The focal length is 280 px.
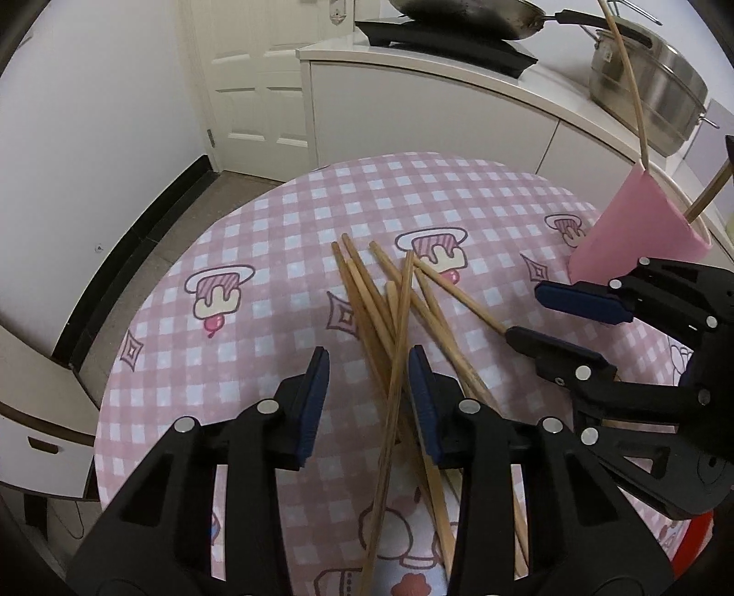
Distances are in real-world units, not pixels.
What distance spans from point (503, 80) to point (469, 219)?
25.9cm

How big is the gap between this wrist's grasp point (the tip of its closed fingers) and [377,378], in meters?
0.022

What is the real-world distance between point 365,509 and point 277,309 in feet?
0.406

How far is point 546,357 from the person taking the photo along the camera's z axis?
0.359 feet

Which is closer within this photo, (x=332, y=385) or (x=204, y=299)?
(x=332, y=385)

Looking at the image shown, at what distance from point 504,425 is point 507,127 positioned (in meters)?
0.395

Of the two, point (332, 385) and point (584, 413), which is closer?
point (584, 413)

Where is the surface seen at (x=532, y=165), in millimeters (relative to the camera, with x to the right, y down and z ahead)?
(246, -177, 350)

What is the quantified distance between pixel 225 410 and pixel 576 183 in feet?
1.634

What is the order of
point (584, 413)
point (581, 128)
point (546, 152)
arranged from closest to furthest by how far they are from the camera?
point (584, 413), point (581, 128), point (546, 152)

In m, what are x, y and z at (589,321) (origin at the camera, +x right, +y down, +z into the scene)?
(0.165, 0.029, 0.164)

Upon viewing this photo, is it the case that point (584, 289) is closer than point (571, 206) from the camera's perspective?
Yes

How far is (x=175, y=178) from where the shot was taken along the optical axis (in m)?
1.177

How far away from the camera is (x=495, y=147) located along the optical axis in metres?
0.354

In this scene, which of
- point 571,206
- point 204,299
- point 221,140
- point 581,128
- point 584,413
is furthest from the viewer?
point 221,140

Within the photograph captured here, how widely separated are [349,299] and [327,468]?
0.097m

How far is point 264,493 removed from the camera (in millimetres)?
46

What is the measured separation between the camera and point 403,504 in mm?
108

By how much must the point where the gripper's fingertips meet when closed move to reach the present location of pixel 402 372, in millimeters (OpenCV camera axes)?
(18, 12, 14)

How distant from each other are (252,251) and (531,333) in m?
0.181

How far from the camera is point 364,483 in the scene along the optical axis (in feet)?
0.375

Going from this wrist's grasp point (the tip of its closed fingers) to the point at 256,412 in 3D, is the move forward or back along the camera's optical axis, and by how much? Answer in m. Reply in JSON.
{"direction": "back", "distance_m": 0.057}

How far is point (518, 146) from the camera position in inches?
13.24

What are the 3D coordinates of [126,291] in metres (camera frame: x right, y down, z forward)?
(-1.114, 0.041, 0.946)

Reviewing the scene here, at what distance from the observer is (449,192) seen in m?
0.226

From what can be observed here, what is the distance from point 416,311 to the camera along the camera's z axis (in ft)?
0.548

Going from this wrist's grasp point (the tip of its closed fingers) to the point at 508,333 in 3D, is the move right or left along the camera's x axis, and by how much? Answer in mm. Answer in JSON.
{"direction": "right", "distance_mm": 71}
